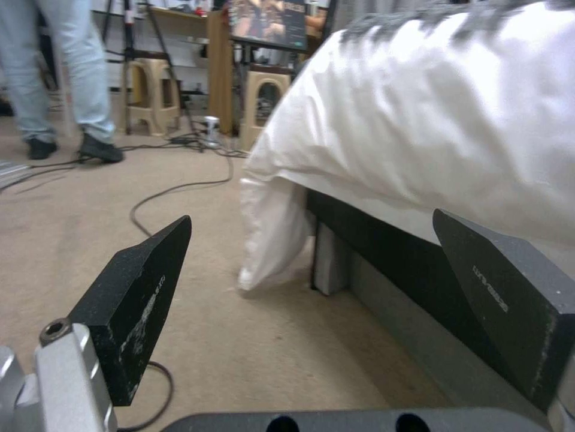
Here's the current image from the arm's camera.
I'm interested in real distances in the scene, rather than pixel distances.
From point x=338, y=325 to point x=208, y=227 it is twenty-four inches.
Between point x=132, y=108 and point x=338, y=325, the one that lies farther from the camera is point x=132, y=108.
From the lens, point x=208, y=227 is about forty-four inches away.
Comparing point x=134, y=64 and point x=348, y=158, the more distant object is point x=134, y=64.
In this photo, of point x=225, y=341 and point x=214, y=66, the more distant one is point x=214, y=66.
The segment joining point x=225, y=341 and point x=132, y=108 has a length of seventy-eight inches.
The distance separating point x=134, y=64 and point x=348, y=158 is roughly eighty-four inches.
